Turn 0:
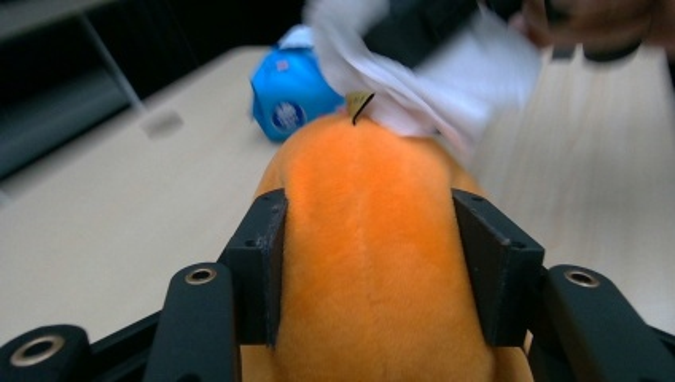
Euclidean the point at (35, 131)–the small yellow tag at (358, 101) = 214.0cm.
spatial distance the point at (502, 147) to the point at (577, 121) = 6.9cm.
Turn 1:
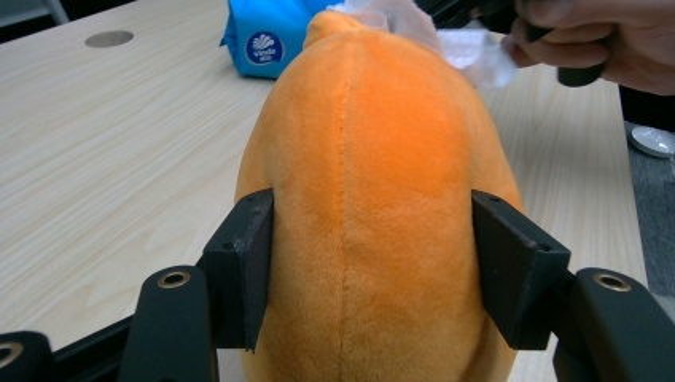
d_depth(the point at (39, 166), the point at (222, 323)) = 16.9cm.
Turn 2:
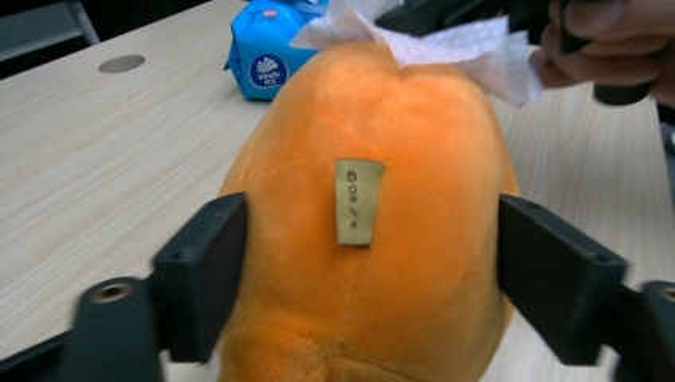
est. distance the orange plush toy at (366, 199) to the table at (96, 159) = 27.2cm.
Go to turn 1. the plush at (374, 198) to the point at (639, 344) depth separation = 2.6cm.
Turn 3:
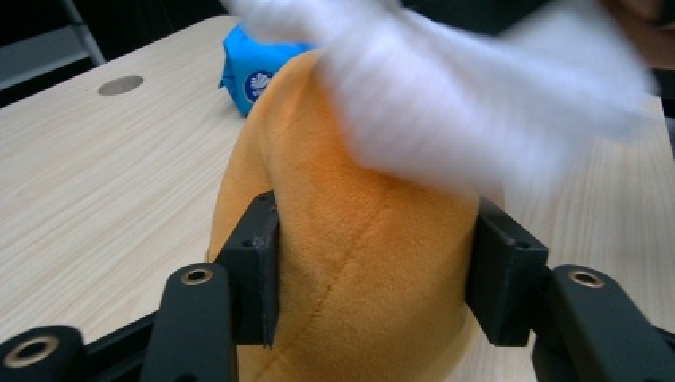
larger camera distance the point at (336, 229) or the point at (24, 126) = The point at (24, 126).
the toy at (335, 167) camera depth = 7.9cm.
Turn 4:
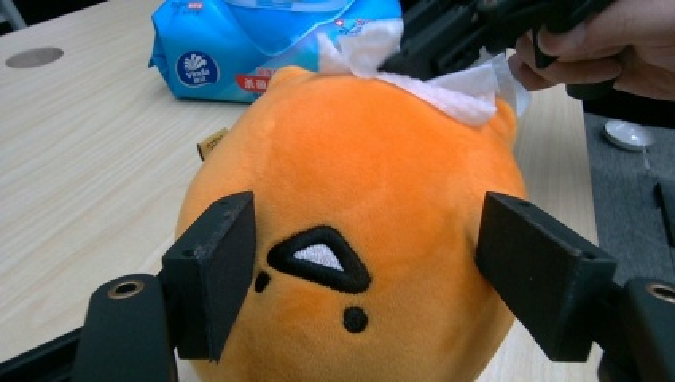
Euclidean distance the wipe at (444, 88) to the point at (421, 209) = 5.4cm.
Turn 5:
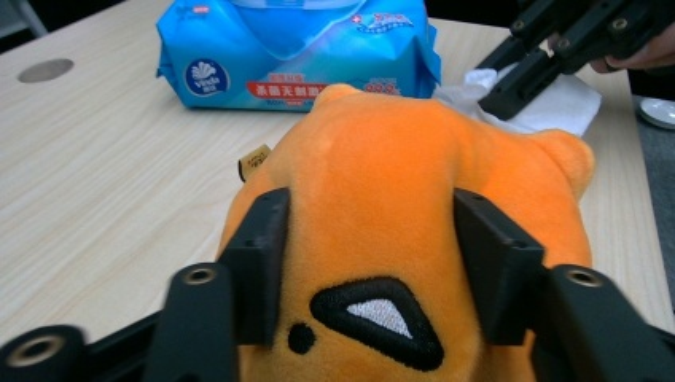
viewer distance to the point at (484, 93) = 18.8cm.
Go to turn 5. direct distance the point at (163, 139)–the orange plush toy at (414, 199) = 23.6cm.
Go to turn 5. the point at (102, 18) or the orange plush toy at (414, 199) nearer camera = The orange plush toy at (414, 199).
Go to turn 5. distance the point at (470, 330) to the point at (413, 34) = 20.4cm.
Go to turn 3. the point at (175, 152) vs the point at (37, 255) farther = The point at (175, 152).
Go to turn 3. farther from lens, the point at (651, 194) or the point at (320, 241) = The point at (651, 194).
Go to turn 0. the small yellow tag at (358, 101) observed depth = 11.0cm.
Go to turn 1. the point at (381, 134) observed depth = 8.1cm.
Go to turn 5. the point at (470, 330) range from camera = 7.8cm.
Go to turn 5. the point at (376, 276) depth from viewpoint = 8.0cm.
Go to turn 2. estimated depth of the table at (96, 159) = 26.7cm.
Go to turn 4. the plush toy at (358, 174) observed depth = 10.7cm.
